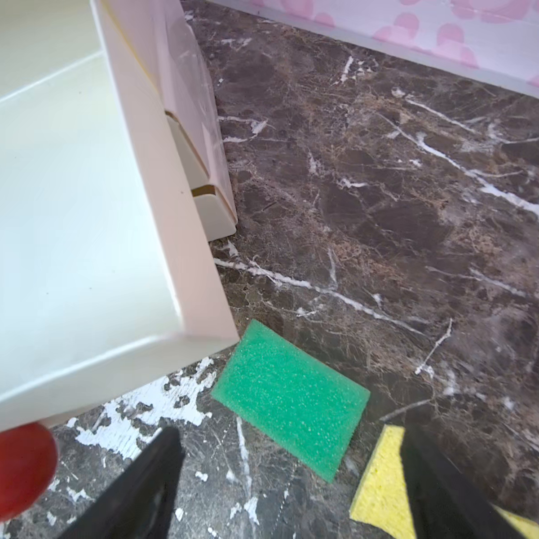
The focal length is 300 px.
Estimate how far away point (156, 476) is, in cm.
7.7
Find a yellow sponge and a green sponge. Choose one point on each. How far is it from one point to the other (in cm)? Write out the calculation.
Yellow sponge: pixel (381, 502), depth ≈ 21.1 cm
Green sponge: pixel (297, 399), depth ≈ 24.3 cm
Difference across the image ≈ 7.9 cm
Depth difference = 24.3 - 21.1 = 3.2 cm
Straight-line distance = sqrt(difference across the image^2 + depth difference^2) = sqrt(7.9^2 + 3.2^2) = 8.5 cm
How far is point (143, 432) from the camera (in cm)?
27.2
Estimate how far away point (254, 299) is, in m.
0.296
